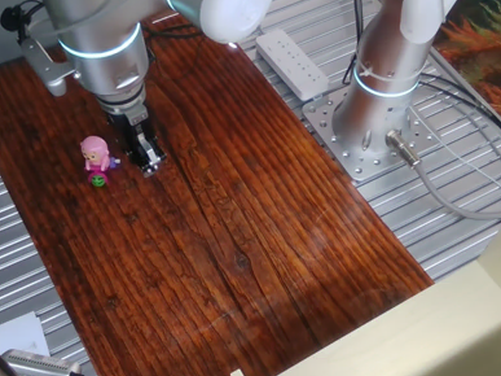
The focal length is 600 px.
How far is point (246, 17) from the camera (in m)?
0.657
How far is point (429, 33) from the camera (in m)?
0.996
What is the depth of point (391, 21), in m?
0.977
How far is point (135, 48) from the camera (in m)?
0.734
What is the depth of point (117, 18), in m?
0.672
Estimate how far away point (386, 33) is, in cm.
100.1
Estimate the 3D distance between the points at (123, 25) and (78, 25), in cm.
5.3
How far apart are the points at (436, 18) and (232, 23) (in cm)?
47.3
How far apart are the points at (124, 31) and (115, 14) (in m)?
0.030
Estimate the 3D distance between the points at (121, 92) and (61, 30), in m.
0.114
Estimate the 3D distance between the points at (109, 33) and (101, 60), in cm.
4.1
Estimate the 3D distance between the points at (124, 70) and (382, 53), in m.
0.498
